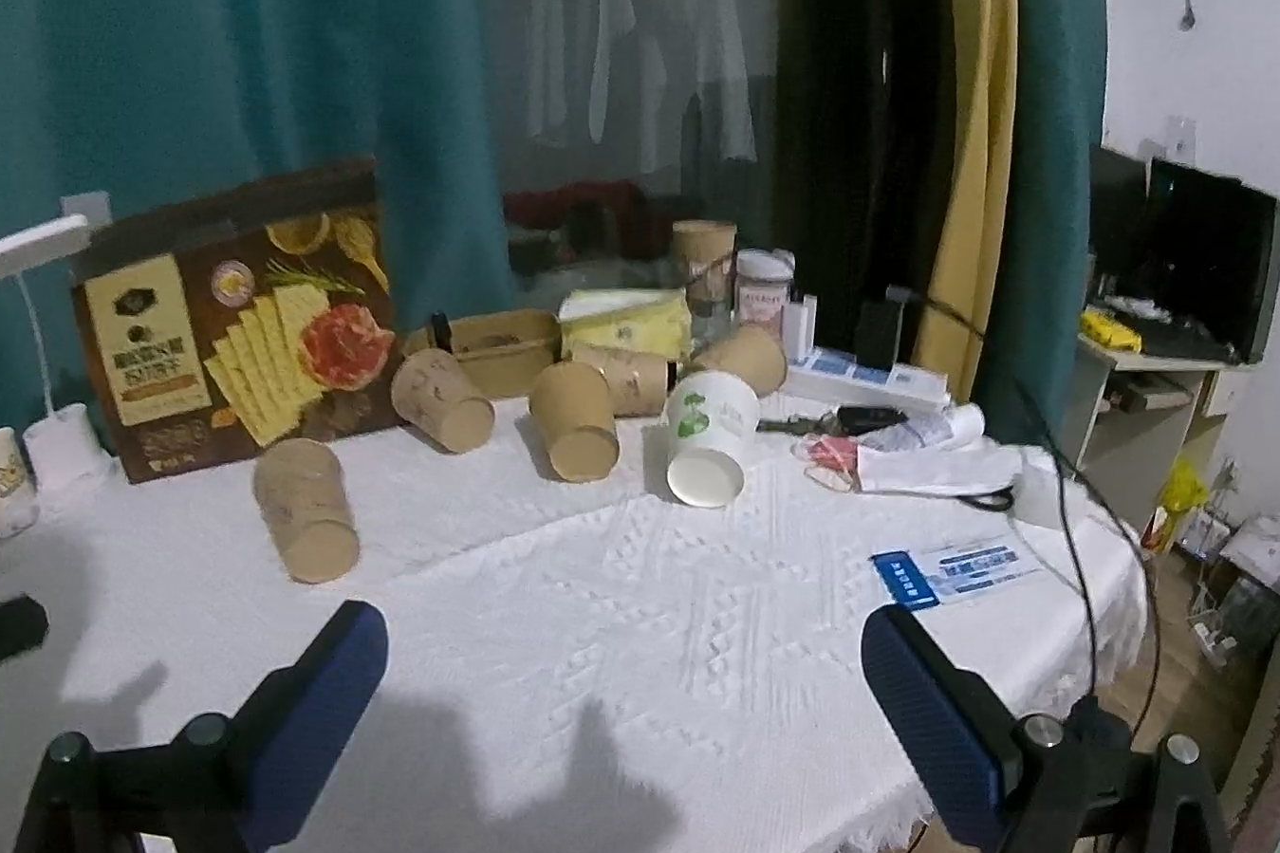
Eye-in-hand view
[request] How wide is the white cup @ 709,412 where the fingers would close on it (cm)? A rough figure will do. Answer in JSON.
[reply] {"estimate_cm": 6}
[request] What's the camera depth reading for the cracker box (cm)? A rough figure will do. Answer in JSON.
[reply] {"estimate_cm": 43}
[request] How far away does the white cup @ 709,412 sit from the point where this was shot (cm)? A rough figure will do. Answer in JSON.
[reply] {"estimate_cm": 41}
